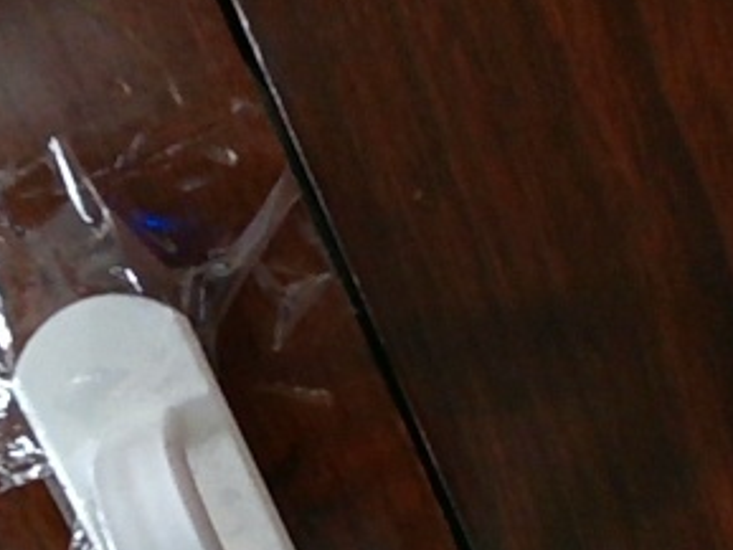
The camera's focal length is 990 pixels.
Query: how far the spot at pixel (46, 437) from the spot at pixel (622, 236)
Measure in m. Answer in JSON.
Result: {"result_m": 0.107}
Query: what depth is the spot at pixel (622, 236) at
Measure in m. Answer in JSON.
Result: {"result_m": 0.183}
Query: Who's closer to the camera, the spot at pixel (46, 437) or the spot at pixel (716, 318)? Answer in JSON.
Result: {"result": "spot at pixel (46, 437)"}
Query: Please verify whether the lens is less than 0.1m from the spot at pixel (483, 272). Answer in JSON.
Result: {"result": false}
